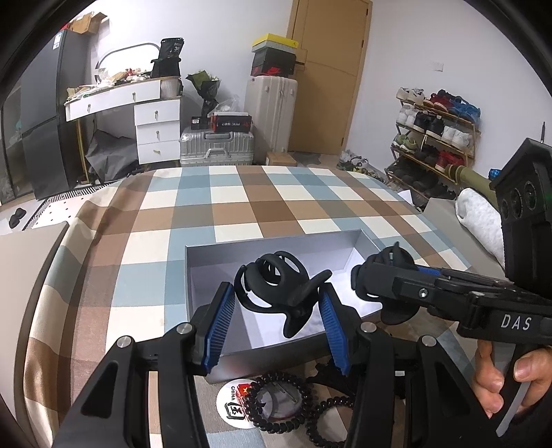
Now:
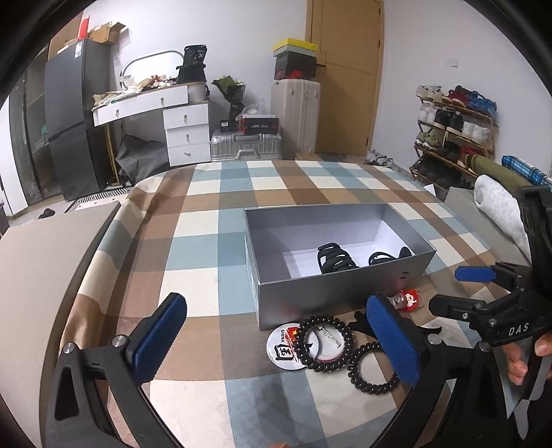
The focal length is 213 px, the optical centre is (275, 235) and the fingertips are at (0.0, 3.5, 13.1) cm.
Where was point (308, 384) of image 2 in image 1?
[262, 442]
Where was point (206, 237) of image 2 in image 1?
[154, 265]
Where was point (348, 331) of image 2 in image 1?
[306, 388]
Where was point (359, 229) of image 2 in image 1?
[328, 258]
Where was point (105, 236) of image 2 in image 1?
[52, 267]
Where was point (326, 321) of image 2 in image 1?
[280, 379]
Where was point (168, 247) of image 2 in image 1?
[115, 278]
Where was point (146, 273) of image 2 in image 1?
[94, 308]
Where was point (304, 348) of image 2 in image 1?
[255, 410]
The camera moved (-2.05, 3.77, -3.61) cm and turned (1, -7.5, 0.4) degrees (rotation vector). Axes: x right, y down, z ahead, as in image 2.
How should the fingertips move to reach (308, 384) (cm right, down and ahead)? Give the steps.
In image 1: (262, 442)
Lens distortion: too large to triangulate
Depth by eye ~ 13.3 cm
Right of the camera ~ 2.5 cm
Down from the camera ~ 11.5 cm
Offset = (right, down, depth) - fingertips = (2.5, 11.5, 13.3) - (0.0, 3.5, 13.1) = (2.5, 8.0, 0.2) cm
Is that point where the fingertips would close? no
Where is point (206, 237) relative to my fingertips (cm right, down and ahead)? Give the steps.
In image 1: (154, 265)
Lens distortion: too large to triangulate
Depth by eye ~ 26.9 cm
Right of the camera ~ -9.1 cm
Down from the camera ~ 0.2 cm
Offset = (right, down, depth) - fingertips = (-9.1, 0.2, 26.9) - (0.0, 3.5, 13.1) = (-9.1, -3.3, 13.8) cm
Is that point where the fingertips would close? no
